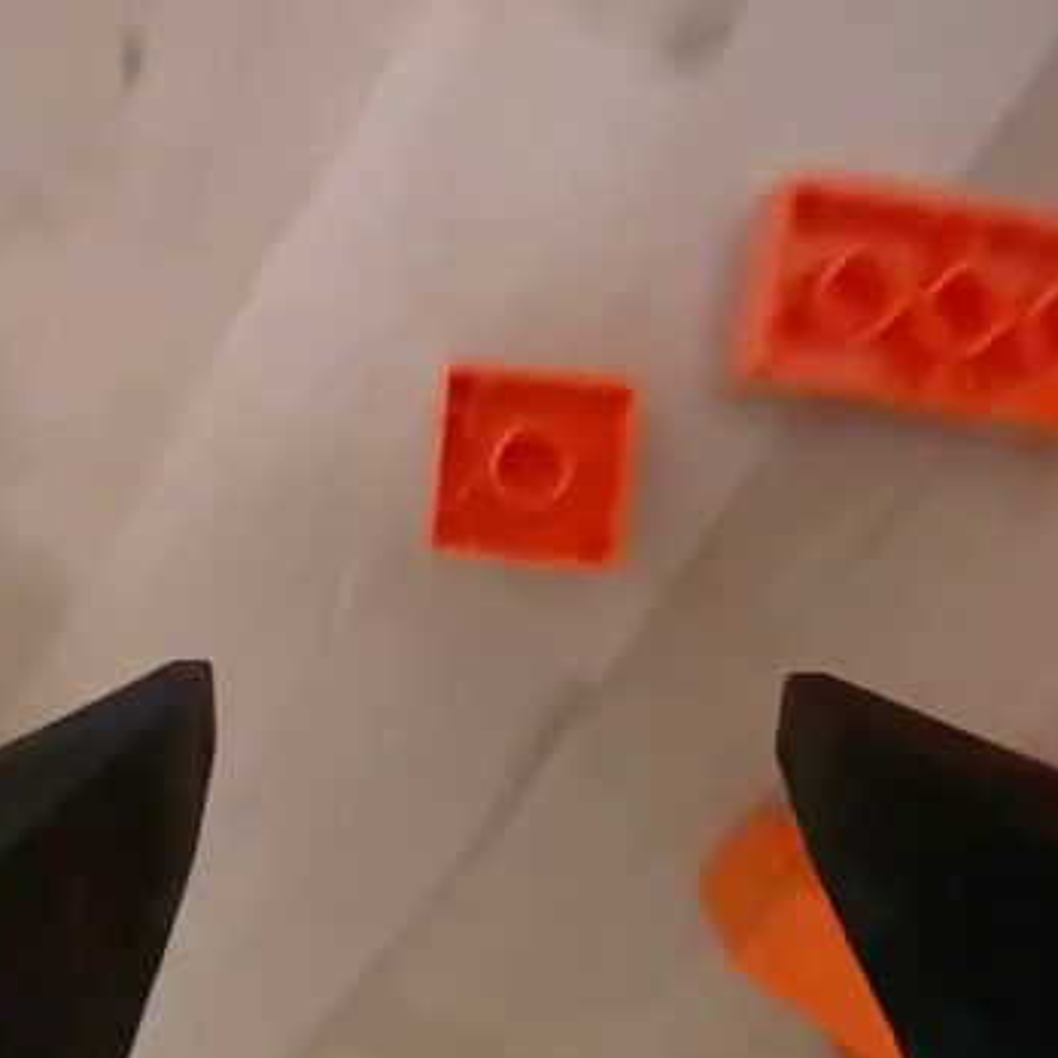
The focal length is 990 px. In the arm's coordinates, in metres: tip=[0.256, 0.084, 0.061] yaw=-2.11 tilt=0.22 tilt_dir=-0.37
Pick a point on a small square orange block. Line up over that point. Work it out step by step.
Small square orange block: pixel (533, 460)
Where the gripper would land: (485, 603)
Offset right in the picture ≈ 0.007 m
Offset up in the picture ≈ 0.027 m
Picture right, in the arm's axes = (cos(yaw), sin(yaw)) = (cos(-2.11), sin(-2.11)) = (-0.513, -0.858)
Picture up, in the arm's axes = (-sin(yaw), cos(yaw)) = (0.858, -0.513)
Move = offset right · picture right + offset up · picture up = 0.007 · (-0.513, -0.858) + 0.027 · (0.858, -0.513) = (0.020, -0.020) m
Target = tip + move = (0.256, 0.084) + (0.020, -0.020) = (0.276, 0.064) m
Length of the move = √(0.020² + (-0.020)²) = 0.028 m
Lined up already (within 0.02 m)? 0.028 ≥ 0.02, so no
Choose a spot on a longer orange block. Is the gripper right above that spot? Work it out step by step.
Longer orange block: pixel (971, 305)
Where the gripper would land: (485, 603)
Offset right in the picture ≈ 0.073 m
Offset up in the picture ≈ 0.052 m
Picture right, in the arm's axes = (cos(yaw), sin(yaw)) = (cos(-2.11), sin(-2.11)) = (-0.513, -0.858)
Picture up, in the arm's axes = (-sin(yaw), cos(yaw)) = (0.858, -0.513)
Move = offset right · picture right + offset up · picture up = 0.073 · (-0.513, -0.858) + 0.052 · (0.858, -0.513) = (0.007, -0.089) m
Target = tip + move = (0.256, 0.084) + (0.007, -0.089) = (0.263, -0.005) m
Length of the move = √(0.007² + (-0.089)²) = 0.089 m
Lined up (within 0.02 m)? 0.089 ≥ 0.02, so no
